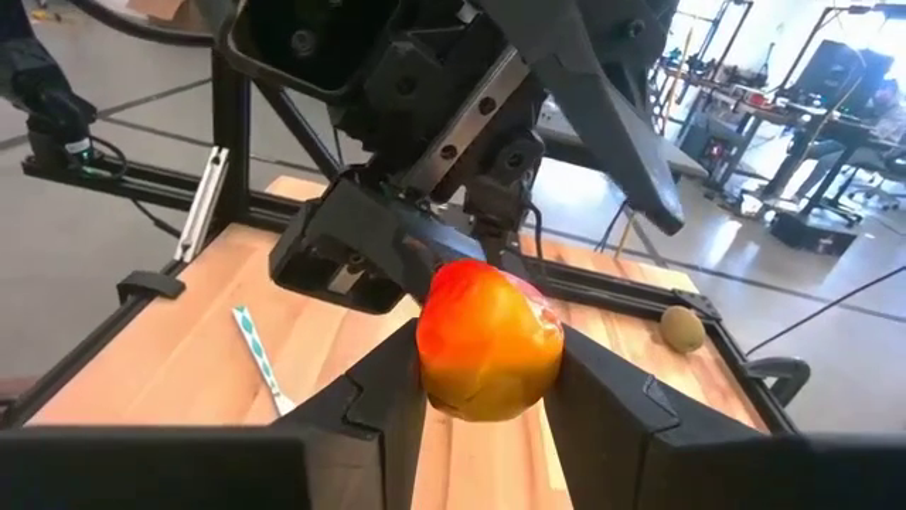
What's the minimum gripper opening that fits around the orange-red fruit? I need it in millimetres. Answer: About 29 mm across.
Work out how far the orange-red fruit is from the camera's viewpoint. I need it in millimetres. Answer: 84 mm.
